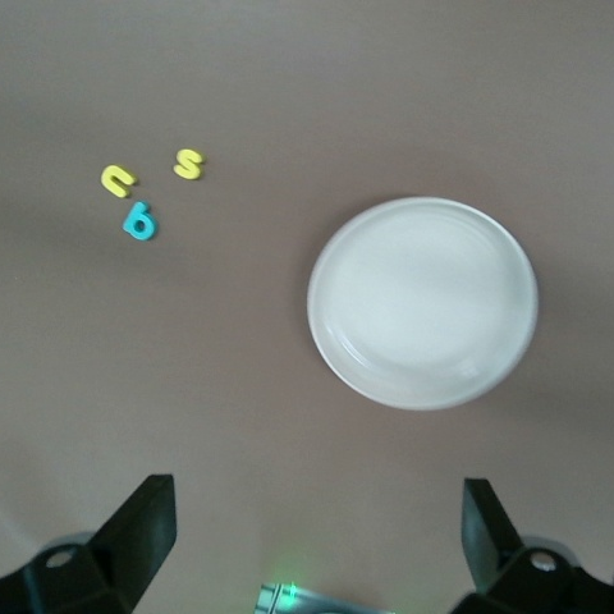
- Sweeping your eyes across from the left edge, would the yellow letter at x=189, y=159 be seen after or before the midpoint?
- Before
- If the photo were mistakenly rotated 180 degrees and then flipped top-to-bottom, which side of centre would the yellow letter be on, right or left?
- Right
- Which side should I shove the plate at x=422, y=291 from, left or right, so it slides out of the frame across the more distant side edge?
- Right
